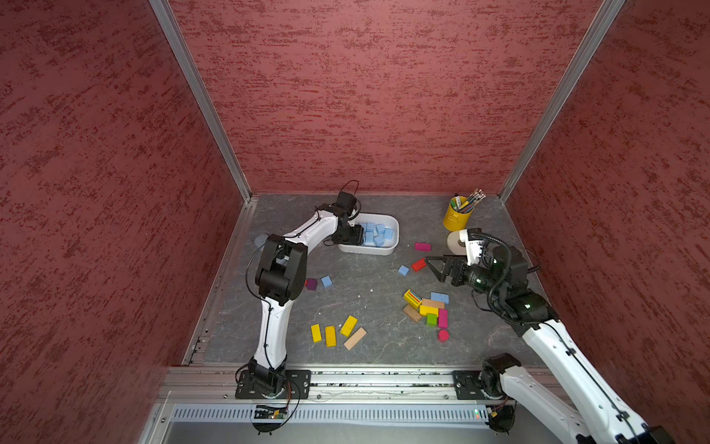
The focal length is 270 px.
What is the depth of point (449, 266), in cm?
64.2
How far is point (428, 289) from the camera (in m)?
0.948
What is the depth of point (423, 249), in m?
1.032
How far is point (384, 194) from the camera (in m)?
1.273
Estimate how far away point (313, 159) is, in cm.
110.5
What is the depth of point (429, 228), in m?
1.120
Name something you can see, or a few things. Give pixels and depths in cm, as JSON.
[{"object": "striped yellow block", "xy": [410, 296], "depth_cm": 90.2}, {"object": "brown wooden block", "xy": [410, 310], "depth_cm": 88.4}, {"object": "yellow pen holder can", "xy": [459, 210], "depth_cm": 105.0}, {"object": "blue block right cluster", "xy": [435, 296], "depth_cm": 92.3}, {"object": "tan block right cluster", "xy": [432, 304], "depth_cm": 90.3}, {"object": "pens in can", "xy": [463, 205], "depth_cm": 102.6}]
